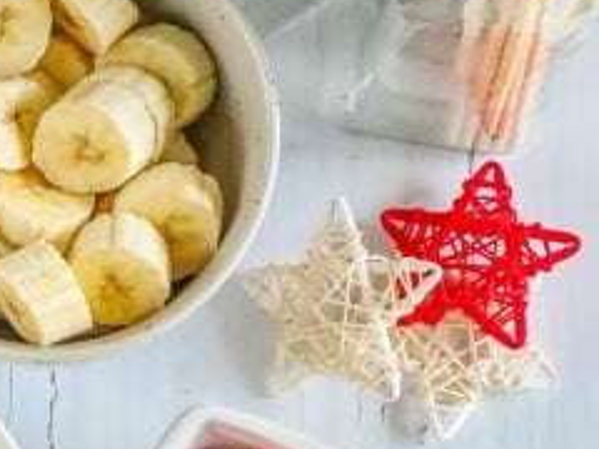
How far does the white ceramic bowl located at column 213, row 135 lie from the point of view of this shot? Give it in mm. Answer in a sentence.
The camera depth at the white ceramic bowl located at column 213, row 135 is 874mm.
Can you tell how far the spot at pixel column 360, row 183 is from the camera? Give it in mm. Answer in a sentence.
The spot at pixel column 360, row 183 lies at roughly 918mm from the camera.
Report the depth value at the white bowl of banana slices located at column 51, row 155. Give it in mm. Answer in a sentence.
The white bowl of banana slices located at column 51, row 155 is at a depth of 844mm.
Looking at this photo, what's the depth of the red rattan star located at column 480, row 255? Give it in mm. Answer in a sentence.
The distance from the camera to the red rattan star located at column 480, row 255 is 899mm.
